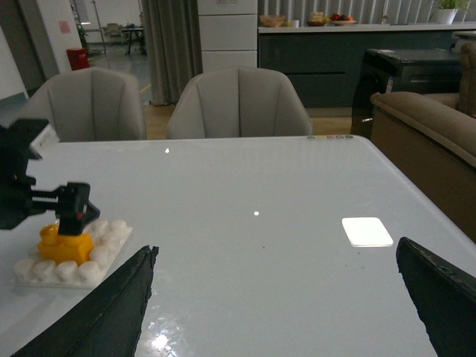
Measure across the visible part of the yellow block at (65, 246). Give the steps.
True span ≈ 6.5 cm
Edge pixels: (41, 240), (88, 253)
Span in pixels = √((88 - 41)² + (253 - 240)²) = 49 px
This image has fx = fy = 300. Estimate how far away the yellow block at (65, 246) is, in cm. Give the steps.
Depth = focal length · true span / span in pixels = 300 · 6.5 / 49 = 39.8 cm
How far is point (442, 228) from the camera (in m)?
0.518
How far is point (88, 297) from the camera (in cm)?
7.4
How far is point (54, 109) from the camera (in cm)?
102.4
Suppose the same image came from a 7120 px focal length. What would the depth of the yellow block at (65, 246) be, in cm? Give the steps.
Depth = focal length · true span / span in pixels = 7120 · 6.5 / 49 = 944.5 cm
